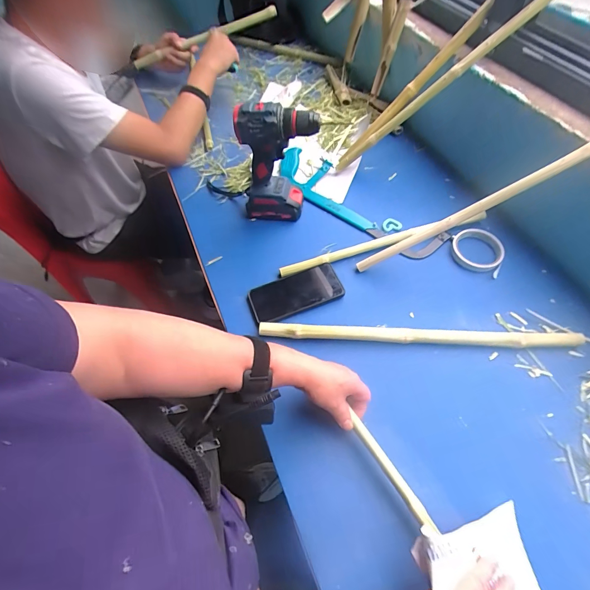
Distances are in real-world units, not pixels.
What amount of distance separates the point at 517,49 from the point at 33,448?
928mm

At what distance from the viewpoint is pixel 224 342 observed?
39.4 cm

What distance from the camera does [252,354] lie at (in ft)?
1.319

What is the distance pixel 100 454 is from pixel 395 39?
99.3cm

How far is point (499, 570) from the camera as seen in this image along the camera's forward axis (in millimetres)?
377

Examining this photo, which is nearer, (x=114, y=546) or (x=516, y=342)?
(x=114, y=546)

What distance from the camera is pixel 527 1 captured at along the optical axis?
604 mm

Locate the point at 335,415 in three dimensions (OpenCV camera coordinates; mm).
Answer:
(55, 165, 464)

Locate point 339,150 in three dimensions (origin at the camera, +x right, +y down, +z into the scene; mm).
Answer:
(108, -352, 829)

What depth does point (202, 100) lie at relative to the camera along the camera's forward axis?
2.609 ft

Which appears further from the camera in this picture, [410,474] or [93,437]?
[410,474]

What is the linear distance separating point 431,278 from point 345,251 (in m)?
0.166

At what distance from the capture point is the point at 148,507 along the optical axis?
0.215m

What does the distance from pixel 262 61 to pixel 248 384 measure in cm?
110.8

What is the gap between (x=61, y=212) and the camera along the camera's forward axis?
1.000m

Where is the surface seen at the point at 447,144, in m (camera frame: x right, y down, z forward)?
(0.332, -0.327, 0.741)

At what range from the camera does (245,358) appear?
1.297 feet

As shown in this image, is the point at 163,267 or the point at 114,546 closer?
the point at 114,546

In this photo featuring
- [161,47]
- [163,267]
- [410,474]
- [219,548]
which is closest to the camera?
[219,548]

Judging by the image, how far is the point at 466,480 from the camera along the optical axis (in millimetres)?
461

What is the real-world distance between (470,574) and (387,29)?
3.291 feet

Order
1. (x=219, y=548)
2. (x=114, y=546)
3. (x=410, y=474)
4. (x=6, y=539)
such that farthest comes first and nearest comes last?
(x=410, y=474) → (x=219, y=548) → (x=114, y=546) → (x=6, y=539)

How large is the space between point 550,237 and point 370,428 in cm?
54.5
